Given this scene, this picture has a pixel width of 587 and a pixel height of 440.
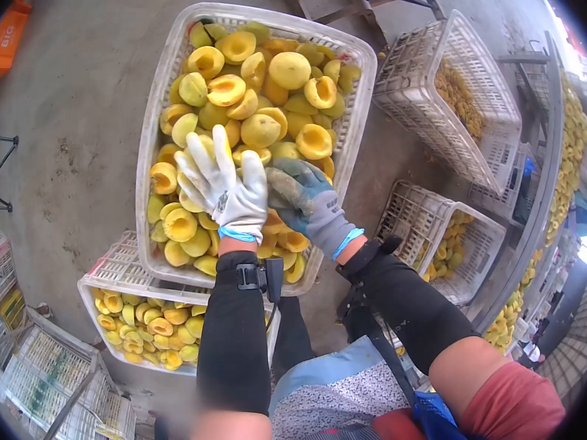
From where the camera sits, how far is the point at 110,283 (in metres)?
0.37

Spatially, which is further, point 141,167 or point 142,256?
point 142,256

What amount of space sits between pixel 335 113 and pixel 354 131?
0.07m

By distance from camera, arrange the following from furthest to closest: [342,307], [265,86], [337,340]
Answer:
[337,340], [342,307], [265,86]

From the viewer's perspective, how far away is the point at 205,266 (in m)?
0.41

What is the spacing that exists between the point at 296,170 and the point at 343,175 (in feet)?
0.33

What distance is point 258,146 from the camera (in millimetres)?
350

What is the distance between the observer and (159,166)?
1.083ft

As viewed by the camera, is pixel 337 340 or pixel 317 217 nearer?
pixel 317 217

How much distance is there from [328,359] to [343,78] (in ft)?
1.98

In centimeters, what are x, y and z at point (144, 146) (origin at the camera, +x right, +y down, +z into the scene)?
(-24.3, -12.1, 29.8)

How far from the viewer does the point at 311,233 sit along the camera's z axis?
13.00 inches

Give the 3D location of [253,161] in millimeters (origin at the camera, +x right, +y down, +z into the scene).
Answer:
(-56, -84, 313)

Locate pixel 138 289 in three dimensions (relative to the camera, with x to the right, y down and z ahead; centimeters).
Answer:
(-32.6, 15.1, 38.2)

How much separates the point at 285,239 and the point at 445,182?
0.76 m

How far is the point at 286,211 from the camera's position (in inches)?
13.60

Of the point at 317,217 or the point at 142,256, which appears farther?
the point at 142,256

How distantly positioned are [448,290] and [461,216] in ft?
1.03

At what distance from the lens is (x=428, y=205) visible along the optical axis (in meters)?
0.56

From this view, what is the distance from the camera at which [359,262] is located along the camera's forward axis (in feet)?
1.01

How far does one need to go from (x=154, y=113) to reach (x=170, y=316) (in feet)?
1.37

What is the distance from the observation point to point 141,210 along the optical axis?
333mm

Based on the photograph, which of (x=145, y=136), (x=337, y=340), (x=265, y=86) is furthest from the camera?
(x=337, y=340)
